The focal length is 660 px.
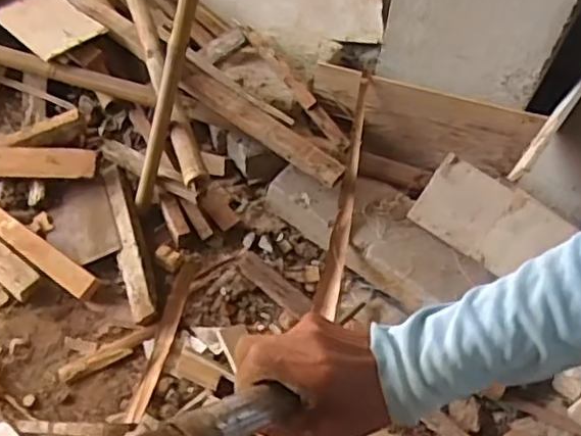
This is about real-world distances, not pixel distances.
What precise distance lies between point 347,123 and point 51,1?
2.762 ft

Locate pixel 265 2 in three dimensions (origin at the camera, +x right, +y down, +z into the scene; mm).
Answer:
(-68, -594, 1777)

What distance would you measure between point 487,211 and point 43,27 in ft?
3.736

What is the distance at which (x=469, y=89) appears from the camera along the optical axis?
57.72 inches

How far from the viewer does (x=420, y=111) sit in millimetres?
1498

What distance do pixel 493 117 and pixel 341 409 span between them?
1138 mm

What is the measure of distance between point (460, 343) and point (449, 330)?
11 mm

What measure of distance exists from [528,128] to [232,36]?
0.739 meters

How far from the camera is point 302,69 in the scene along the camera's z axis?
166.1 centimetres

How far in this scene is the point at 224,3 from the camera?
1811 mm

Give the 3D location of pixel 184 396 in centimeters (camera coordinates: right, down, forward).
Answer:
(-21.5, 36.0, 135.9)

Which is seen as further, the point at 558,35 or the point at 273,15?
the point at 273,15

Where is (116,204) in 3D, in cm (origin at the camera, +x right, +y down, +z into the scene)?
(-40.0, -3.1, 151.6)

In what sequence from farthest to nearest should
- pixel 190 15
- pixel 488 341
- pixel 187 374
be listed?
pixel 187 374, pixel 190 15, pixel 488 341

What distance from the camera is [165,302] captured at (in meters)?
1.396

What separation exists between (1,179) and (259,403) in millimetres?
1327

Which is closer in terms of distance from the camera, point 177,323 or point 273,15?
point 177,323

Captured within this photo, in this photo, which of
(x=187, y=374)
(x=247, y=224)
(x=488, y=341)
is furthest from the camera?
(x=247, y=224)

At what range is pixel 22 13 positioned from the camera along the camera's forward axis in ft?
5.328

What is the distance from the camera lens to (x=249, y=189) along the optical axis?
63.94 inches

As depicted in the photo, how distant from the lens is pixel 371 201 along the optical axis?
59.21 inches

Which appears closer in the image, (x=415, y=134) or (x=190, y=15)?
(x=190, y=15)

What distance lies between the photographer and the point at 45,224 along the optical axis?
5.022 feet
